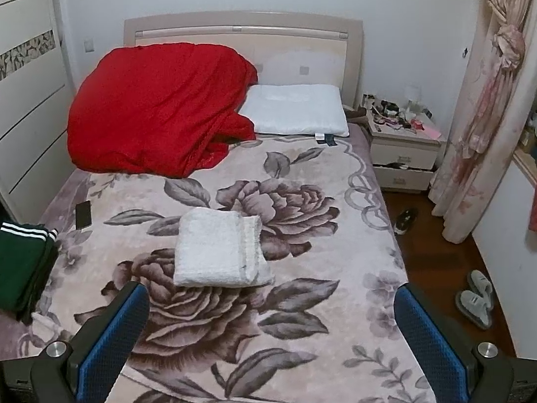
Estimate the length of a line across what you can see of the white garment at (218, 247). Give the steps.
Real size ≈ 28.6 cm
Opposite edges: (175, 247), (260, 248)
Size in pixels = √((260 − 175)² + (248 − 247)²) = 85 px
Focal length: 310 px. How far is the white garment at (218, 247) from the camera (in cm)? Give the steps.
Distance = focal length × real size ÷ size in pixels = 310 × 28.6 ÷ 85 = 104.3 cm
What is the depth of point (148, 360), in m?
0.69
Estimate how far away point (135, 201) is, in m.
1.18
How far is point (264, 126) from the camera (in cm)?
156.2
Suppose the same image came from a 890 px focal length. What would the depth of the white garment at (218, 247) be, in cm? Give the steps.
Distance = focal length × real size ÷ size in pixels = 890 × 28.6 ÷ 85 = 299.5 cm
